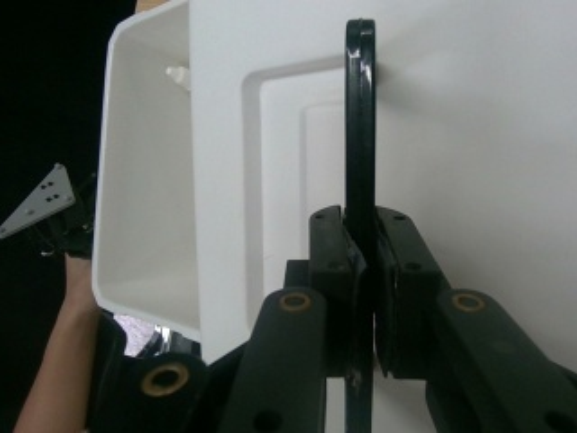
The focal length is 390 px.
Question: What's the distance to the point at (11, 260) from the camera position?
Answer: 113 centimeters

Question: From the camera's viewpoint, is the point at (13, 60) closer in than the point at (35, 235)? True or false?
Answer: False

Question: From this vantage point, how far off is the point at (139, 242)?
Answer: 37 centimeters

Question: Along the viewing direction, how far away is the point at (98, 85)?
Answer: 120 centimeters

Question: How far does the camera sit from the point at (159, 291)?
Answer: 35 centimeters

Question: Compute the depth of the point at (85, 121) in camera coordinates.
Answer: 120 centimeters

Question: what's the real distance the point at (13, 60) to the point at (139, 242)
Answer: 99 centimeters

Question: Give me the direct distance from the point at (35, 235) to the point at (98, 85).
Answer: 90 centimeters

